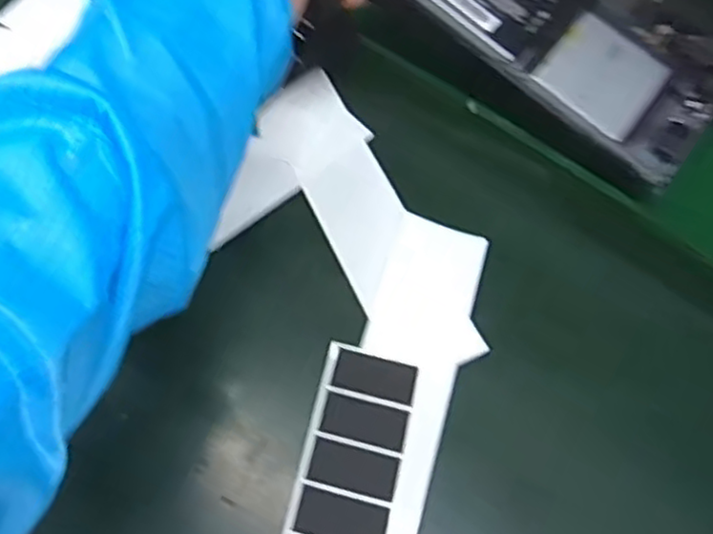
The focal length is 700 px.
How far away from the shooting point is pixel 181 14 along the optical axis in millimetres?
321

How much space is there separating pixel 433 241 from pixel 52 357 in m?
0.290

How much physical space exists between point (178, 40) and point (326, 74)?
206 mm

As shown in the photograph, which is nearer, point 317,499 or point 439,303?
point 317,499

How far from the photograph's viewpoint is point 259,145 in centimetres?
47.2

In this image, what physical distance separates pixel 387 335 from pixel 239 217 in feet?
0.398

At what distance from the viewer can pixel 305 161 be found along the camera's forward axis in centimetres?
47.5

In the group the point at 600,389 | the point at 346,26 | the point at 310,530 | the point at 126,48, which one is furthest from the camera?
the point at 346,26

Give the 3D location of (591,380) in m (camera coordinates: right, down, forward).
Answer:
(0.135, 0.064, 0.420)

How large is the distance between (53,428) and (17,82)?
0.412ft

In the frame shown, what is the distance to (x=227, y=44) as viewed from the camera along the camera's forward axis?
0.329m

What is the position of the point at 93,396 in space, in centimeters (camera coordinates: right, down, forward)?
(-9.9, 4.7, 25.8)

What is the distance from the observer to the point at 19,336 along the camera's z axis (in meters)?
0.204

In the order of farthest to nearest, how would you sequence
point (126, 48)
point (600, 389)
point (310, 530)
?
point (600, 389) → point (310, 530) → point (126, 48)

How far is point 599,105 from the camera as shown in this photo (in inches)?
19.51

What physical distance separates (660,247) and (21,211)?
1.254 ft

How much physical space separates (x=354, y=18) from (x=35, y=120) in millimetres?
303

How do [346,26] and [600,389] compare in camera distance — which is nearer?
[600,389]

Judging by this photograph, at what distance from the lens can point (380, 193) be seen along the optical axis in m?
0.471

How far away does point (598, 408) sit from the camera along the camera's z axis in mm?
416

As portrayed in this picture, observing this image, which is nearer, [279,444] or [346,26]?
[279,444]

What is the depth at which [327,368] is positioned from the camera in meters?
0.416

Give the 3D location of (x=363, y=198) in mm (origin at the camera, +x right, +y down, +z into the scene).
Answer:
(3, -47, 469)
